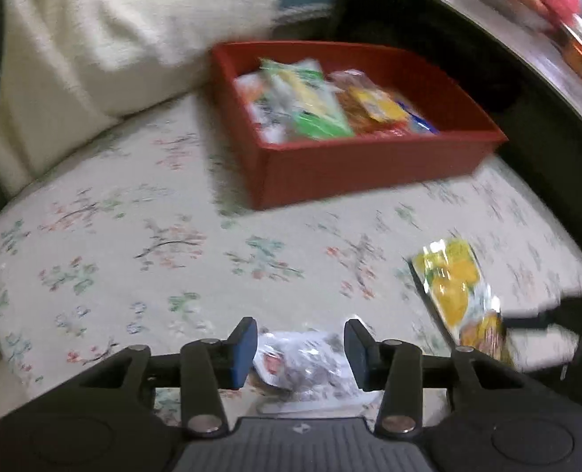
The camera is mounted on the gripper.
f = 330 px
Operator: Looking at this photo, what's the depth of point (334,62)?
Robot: 374 millimeters
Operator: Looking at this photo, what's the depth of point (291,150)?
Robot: 226 millimeters
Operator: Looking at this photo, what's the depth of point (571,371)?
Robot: 140 millimeters
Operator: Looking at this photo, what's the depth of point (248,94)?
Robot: 323 millimeters
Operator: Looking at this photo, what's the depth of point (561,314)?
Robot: 194 millimeters
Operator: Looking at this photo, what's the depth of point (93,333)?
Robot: 199 millimeters
